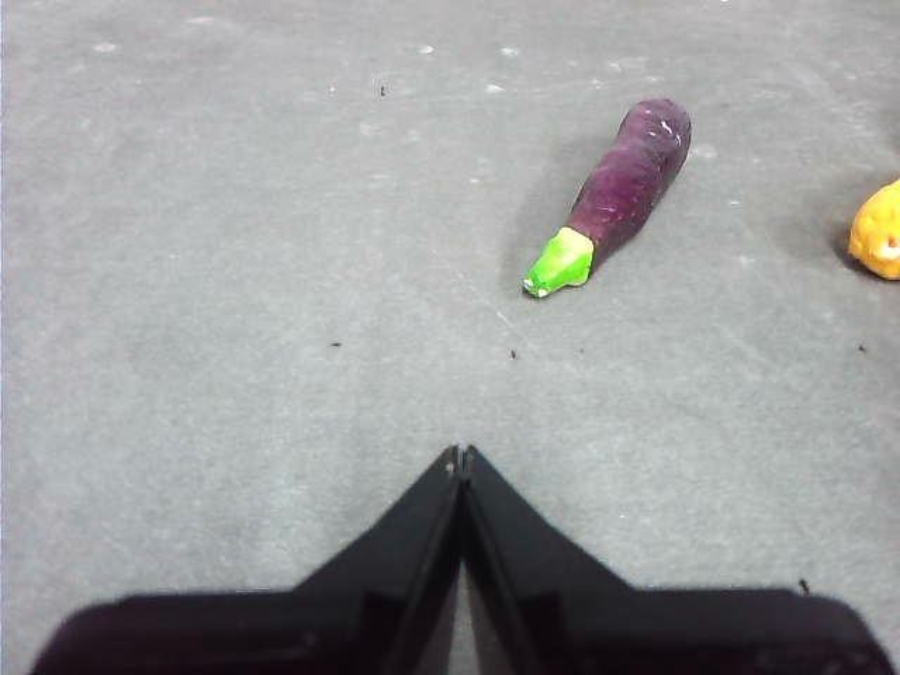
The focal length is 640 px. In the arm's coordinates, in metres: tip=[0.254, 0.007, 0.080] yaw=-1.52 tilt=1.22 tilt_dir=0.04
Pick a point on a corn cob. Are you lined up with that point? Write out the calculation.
Corn cob: at (878, 231)
Where the gripper would land if lowered straight down: (454, 631)
Gap right in the picture ≈ 0.194 m
Gap up in the picture ≈ 0.170 m
Picture right, in the arm's axes = (cos(yaw), sin(yaw)) = (cos(-1.52), sin(-1.52)) = (0.051, -0.999)
Picture up, in the arm's axes = (-sin(yaw), cos(yaw)) = (0.999, 0.051)
Move = gap right × picture right + gap up × picture up = 0.194 × (0.051, -0.999) + 0.170 × (0.999, 0.051) = (0.180, -0.185) m
Goal = tip + move = (0.254, 0.007) + (0.180, -0.185) = (0.434, -0.178) m
Distance to move = √(0.180² + (-0.185)²) = 0.258 m
Lined up (within 0.02 m)? 0.258 ≥ 0.02, so no
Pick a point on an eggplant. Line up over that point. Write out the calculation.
Eggplant: at (613, 191)
Where the gripper would land if lowered straight down: (454, 631)
Gap right in the picture ≈ 0.075 m
Gap up in the picture ≈ 0.188 m
Picture right, in the arm's axes = (cos(yaw), sin(yaw)) = (cos(-1.52), sin(-1.52)) = (0.051, -0.999)
Picture up, in the arm's axes = (-sin(yaw), cos(yaw)) = (0.999, 0.051)
Move = gap right × picture right + gap up × picture up = 0.075 × (0.051, -0.999) + 0.188 × (0.999, 0.051) = (0.192, -0.065) m
Goal = tip + move = (0.254, 0.007) + (0.192, -0.065) = (0.446, -0.058) m
Distance to move = √(0.192² + (-0.065)²) = 0.203 m
Already lined up (within 0.02 m)? 0.203 ≥ 0.02, so no
